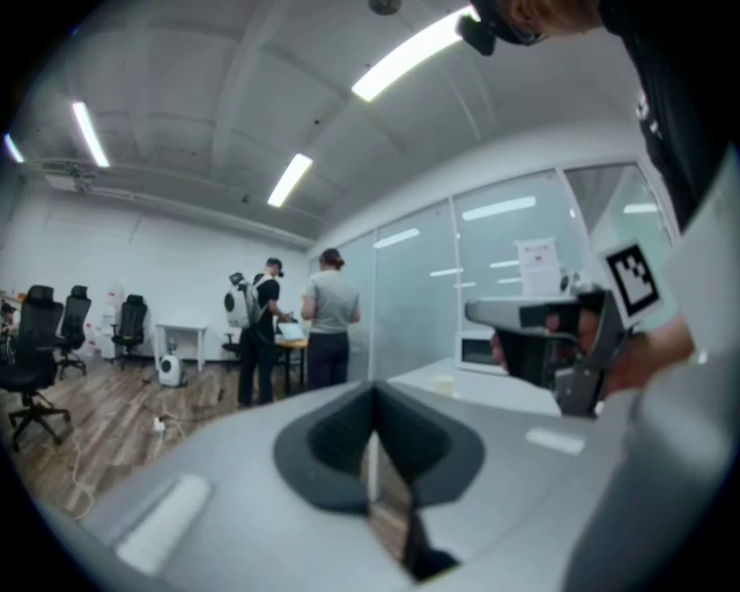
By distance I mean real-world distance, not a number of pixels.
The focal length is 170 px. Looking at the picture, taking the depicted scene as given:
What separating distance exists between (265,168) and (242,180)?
0.645 meters

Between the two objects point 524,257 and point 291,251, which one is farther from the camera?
point 291,251

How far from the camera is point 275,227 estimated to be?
3356 mm

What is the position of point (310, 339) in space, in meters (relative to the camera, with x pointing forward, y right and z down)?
(1.214, -0.439, 0.309)

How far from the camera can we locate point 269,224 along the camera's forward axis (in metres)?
3.256

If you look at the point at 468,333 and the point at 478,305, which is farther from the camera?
the point at 468,333

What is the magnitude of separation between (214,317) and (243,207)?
7.226 ft

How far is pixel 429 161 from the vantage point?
5.977 ft

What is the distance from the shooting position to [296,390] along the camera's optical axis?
2.002 meters

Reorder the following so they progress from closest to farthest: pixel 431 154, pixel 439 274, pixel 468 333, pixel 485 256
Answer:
pixel 468 333
pixel 485 256
pixel 439 274
pixel 431 154

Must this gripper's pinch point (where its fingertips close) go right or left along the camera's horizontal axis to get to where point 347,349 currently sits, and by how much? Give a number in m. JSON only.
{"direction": "left", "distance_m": 0.187}

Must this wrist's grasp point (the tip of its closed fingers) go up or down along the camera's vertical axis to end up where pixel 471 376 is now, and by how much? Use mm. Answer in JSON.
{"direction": "down", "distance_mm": 393}

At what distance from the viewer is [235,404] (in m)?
1.371

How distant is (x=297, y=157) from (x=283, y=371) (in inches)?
122.62

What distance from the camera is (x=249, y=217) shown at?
9.613 feet

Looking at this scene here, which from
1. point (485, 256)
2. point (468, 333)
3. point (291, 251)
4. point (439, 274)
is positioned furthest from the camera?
point (291, 251)

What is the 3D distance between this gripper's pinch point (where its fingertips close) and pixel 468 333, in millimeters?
1087

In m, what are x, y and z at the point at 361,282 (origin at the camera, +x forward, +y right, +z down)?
(2.370, -0.128, -0.198)

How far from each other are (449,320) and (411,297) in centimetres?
47.1

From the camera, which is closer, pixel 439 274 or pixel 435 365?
pixel 435 365

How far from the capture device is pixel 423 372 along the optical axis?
0.991m

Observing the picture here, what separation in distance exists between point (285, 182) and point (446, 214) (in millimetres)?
2046

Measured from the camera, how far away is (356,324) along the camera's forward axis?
2.324 meters

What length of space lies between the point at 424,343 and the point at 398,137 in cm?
274.2

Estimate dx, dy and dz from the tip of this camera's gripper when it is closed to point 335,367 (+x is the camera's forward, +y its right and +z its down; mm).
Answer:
(1161, -275, 485)

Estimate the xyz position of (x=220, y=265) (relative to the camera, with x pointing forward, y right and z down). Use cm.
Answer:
(258.2, -274.6, -58.2)

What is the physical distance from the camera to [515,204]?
3.732ft
